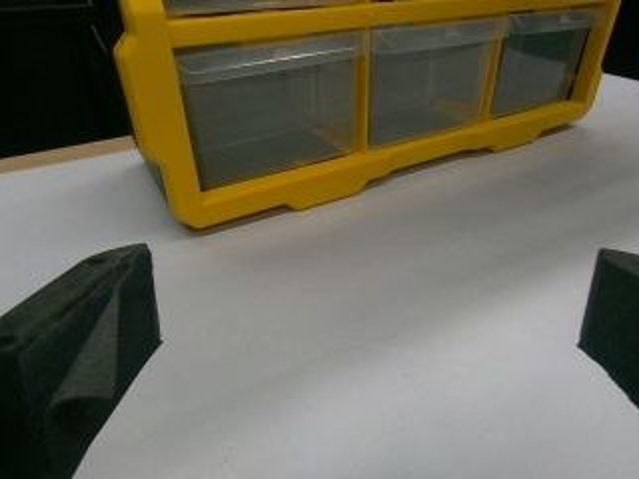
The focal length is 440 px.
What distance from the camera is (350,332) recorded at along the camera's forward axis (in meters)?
0.199

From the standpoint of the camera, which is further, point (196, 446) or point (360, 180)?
point (360, 180)

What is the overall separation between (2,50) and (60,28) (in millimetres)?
154

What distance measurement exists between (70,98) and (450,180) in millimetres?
1288

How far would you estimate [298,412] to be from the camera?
16.4 centimetres

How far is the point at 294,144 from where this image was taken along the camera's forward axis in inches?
11.03

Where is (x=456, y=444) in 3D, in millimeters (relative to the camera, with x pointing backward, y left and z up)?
(-151, -48, -72)

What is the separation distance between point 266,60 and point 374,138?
10.3 cm

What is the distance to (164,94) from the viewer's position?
0.217 m

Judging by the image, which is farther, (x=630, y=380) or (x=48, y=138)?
(x=48, y=138)

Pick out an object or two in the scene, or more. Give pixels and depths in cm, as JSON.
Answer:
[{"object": "organizer", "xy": [362, 102], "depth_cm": 28.6}]

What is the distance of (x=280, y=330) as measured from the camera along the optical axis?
200 mm

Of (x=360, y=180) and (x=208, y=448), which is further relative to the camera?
(x=360, y=180)

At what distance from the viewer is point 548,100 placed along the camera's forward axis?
390mm

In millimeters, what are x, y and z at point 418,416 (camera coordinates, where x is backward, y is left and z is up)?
(-161, -37, -66)

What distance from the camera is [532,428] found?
0.156m

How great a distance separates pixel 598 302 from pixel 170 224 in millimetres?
250

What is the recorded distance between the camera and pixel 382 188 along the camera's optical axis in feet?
1.044
